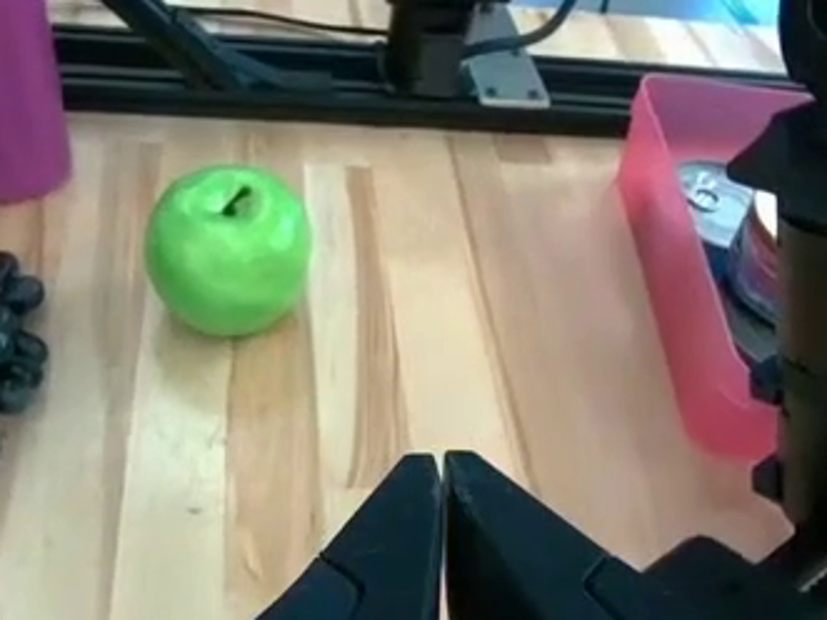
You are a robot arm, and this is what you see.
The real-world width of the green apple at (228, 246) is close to 75 mm.
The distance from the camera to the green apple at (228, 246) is 369 mm.
